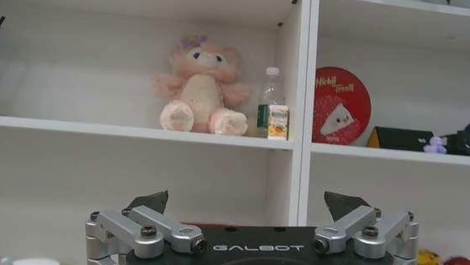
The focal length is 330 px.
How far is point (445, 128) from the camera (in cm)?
99.1
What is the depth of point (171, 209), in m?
0.883
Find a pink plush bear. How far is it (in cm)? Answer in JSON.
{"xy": [202, 89], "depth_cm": 80.2}
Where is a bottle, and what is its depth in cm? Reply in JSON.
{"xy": [271, 96], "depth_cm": 79.7}
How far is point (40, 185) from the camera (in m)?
0.860
